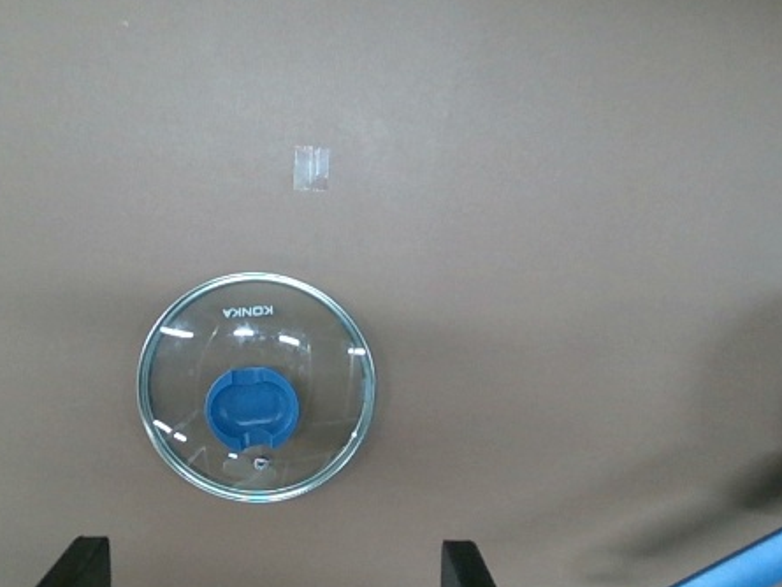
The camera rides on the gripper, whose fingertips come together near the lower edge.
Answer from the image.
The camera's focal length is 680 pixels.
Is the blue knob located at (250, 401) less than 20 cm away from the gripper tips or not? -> No
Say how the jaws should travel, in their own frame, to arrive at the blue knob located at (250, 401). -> Left by 3.6 cm / down by 2.7 cm / forward by 28.5 cm
